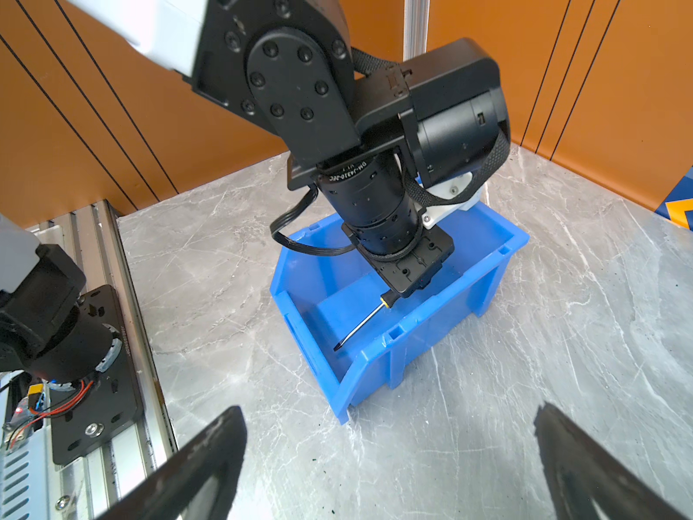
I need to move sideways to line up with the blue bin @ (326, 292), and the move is 80 mm left.
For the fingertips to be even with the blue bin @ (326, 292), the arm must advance 256 mm.
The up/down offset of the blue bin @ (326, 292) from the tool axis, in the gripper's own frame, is 127 mm down.
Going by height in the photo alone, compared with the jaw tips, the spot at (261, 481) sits lower.
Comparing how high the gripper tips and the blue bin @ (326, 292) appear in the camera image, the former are lower.
